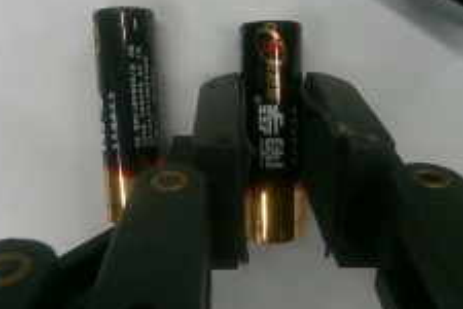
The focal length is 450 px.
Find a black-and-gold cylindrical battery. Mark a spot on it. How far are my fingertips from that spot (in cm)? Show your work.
Where the fingertips would meet: at (275, 147), depth ≈ 11.2 cm
Black-and-gold cylindrical battery: at (124, 23), depth ≈ 9.9 cm
Ahead = object depth − fingertip depth = 9.9 − 11.2 = -1.3 cm
Right of the fingertips ≈ -3.4 cm
Down from the fingertips ≈ -2.8 cm
Distance = √(ahead² + right² + down²) = √((-1.3)² + (-3.4)² + (-2.8)²) = 4.6 cm
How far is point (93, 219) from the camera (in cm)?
11.7
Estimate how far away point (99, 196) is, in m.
0.12
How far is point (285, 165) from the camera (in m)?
0.09
